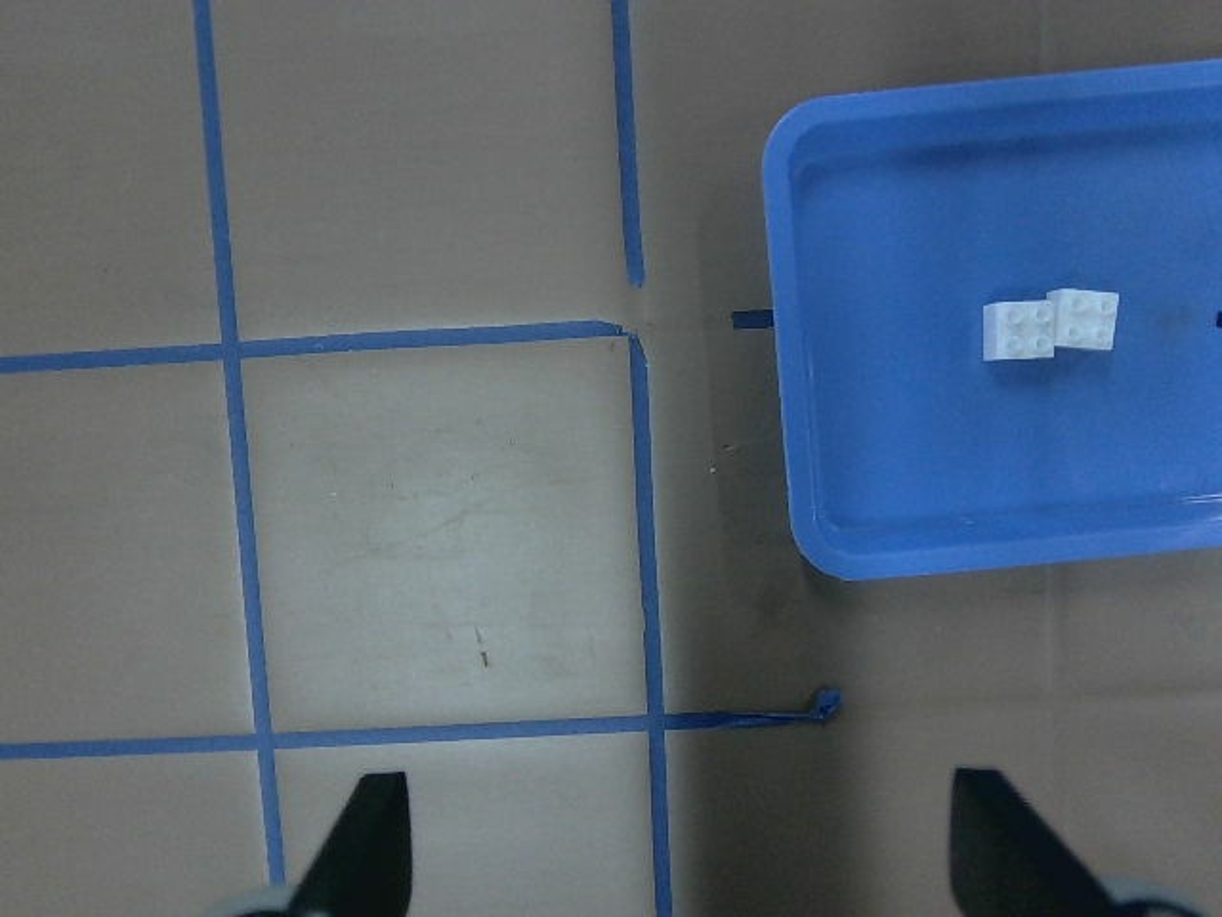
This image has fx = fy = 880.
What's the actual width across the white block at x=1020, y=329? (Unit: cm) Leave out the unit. 3.8
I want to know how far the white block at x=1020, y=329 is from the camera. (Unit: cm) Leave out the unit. 49.7
